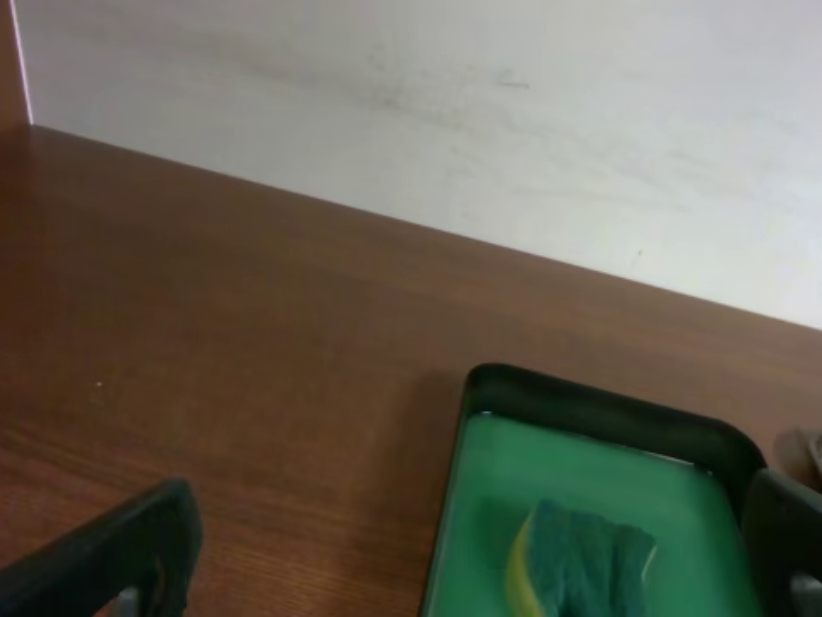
(1) How far off are the gripper fingertips from the green sponge? (Unit: centimeters)
Solution: about 18.8cm
